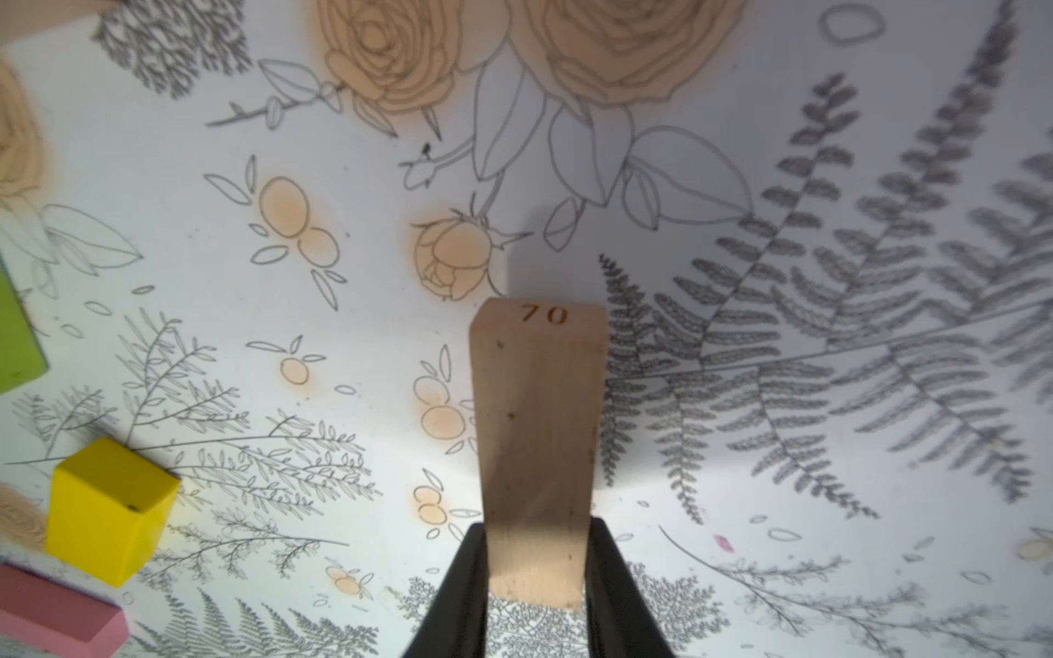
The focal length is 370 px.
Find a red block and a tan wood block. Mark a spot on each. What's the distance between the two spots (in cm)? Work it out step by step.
Red block: at (96, 629), depth ≈ 17.7 cm
Tan wood block: at (557, 407), depth ≈ 7.3 cm
Difference in the image plane ≈ 24.5 cm
Depth difference = 17.7 - 7.3 = 10.4 cm
Straight-line distance = sqrt(difference in the image plane^2 + depth difference^2) = sqrt(24.5^2 + 10.4^2) = 26.6 cm
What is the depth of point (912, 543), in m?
0.10
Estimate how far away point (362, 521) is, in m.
0.13
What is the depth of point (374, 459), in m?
0.12
